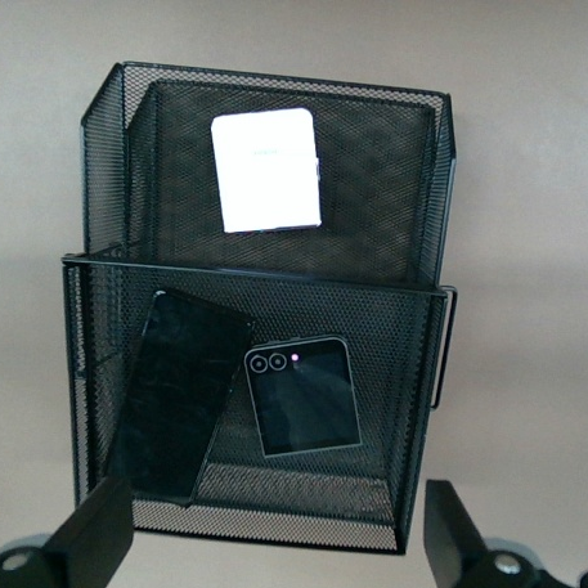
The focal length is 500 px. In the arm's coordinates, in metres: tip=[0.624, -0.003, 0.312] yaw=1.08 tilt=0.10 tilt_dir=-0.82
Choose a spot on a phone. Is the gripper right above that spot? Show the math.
Phone: at (300, 378)
Where the gripper would land: (305, 344)
Offset right in the picture ≈ -0.004 m
Offset up in the picture ≈ -0.025 m
Picture right, in the arm's axes = (cos(yaw), sin(yaw)) = (cos(1.08), sin(1.08)) = (0.471, 0.882)
Picture up, in the arm's axes = (-sin(yaw), cos(yaw)) = (-0.882, 0.471)
Move = offset right × picture right + offset up × picture up = -0.004 × (0.471, 0.882) + (-0.025) × (-0.882, 0.471) = (0.020, -0.015) m
New position = tip + move = (0.624, -0.003) + (0.020, -0.015) = (0.644, -0.018) m
Distance to move = √(0.020² + (-0.015)²) = 0.025 m
Lined up (within 0.02 m)? 0.025 ≥ 0.02, so no
